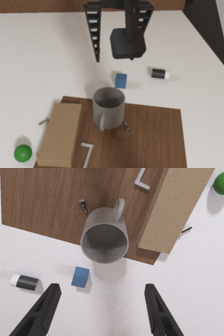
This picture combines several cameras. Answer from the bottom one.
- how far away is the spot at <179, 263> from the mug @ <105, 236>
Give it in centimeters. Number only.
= 21.8
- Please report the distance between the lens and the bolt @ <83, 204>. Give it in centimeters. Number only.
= 32.9
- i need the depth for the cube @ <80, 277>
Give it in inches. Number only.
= 15.9
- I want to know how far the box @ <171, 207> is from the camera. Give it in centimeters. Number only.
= 31.6
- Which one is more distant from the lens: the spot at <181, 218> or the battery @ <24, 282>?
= battery @ <24, 282>
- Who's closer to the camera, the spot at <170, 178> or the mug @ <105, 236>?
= spot at <170, 178>
